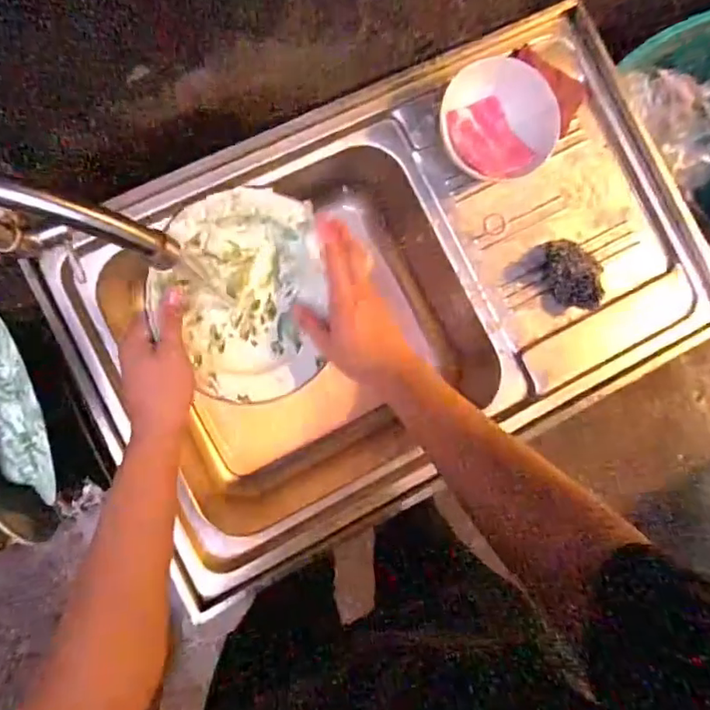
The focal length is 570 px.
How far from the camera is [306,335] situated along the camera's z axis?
2.040ft

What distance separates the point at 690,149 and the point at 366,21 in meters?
0.792

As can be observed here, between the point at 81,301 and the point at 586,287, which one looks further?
the point at 586,287

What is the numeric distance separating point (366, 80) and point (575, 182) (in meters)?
0.308

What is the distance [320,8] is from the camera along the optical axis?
646mm

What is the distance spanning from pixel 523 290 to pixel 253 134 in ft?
1.313

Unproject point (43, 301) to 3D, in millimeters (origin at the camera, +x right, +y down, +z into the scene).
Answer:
(-355, -62, 622)

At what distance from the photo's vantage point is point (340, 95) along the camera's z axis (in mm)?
719

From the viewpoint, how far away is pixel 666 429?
181.3 cm

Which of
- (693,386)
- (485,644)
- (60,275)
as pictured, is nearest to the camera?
(485,644)

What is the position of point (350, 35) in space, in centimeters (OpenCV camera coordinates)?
(-0.6, -40.1, 68.4)

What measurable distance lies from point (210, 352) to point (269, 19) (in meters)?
0.389

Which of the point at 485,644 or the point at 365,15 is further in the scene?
the point at 365,15

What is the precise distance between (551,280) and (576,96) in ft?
0.832

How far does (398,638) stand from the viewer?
0.613m

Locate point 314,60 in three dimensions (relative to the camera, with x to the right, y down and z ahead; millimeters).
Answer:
(-50, -364, 675)

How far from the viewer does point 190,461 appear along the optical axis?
0.802 meters

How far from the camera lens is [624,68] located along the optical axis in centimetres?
111.8

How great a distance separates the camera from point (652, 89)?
1.109 metres

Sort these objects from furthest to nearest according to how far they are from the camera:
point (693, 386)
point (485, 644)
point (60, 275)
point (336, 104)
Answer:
point (693, 386) > point (336, 104) > point (60, 275) > point (485, 644)

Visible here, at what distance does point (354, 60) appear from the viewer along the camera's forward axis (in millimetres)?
704

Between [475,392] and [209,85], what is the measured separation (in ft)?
2.036

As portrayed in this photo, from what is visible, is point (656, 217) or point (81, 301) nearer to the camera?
point (81, 301)
